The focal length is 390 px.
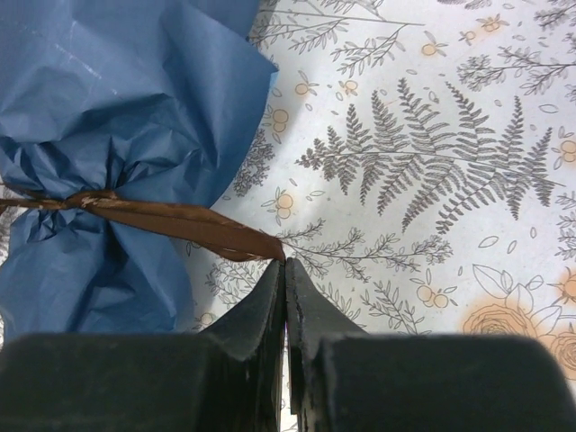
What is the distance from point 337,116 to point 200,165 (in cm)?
10.2

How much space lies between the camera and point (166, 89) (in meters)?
0.19

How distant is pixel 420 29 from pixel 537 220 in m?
0.14

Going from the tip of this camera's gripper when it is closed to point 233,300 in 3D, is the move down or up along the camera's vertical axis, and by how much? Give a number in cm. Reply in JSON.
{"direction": "down", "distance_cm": 3.5}

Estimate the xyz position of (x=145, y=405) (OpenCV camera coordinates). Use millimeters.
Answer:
(-11, 15, 30)

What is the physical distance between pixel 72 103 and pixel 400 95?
0.19m

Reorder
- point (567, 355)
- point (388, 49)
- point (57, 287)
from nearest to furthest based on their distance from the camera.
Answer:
point (57, 287) → point (567, 355) → point (388, 49)

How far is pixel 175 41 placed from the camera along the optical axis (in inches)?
7.27

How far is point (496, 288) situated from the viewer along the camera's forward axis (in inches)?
9.05

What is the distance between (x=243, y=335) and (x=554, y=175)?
0.775ft

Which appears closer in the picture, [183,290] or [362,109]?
[183,290]

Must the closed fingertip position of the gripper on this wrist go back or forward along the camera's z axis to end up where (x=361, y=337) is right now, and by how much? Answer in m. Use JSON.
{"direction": "back", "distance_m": 0.115}

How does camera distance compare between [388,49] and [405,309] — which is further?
[388,49]

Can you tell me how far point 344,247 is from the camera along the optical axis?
0.25 m

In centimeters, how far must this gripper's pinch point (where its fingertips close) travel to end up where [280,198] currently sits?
11.6

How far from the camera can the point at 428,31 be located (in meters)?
0.26

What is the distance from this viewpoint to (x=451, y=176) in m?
0.24

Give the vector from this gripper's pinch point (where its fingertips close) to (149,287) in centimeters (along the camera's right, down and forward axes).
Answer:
(-7.3, 1.8, 5.9)

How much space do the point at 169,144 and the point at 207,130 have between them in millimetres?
22

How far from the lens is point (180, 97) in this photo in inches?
7.56

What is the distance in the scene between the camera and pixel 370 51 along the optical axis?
265mm

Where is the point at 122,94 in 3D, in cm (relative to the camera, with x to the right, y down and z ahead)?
(-7.9, -5.8, 18.5)

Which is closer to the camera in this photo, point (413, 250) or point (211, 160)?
point (211, 160)

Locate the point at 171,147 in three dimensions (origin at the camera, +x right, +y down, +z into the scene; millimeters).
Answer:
(-63, -37, 209)

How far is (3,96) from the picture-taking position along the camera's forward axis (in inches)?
7.30

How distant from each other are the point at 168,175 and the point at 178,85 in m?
0.05

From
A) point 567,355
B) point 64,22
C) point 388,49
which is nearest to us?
point 64,22
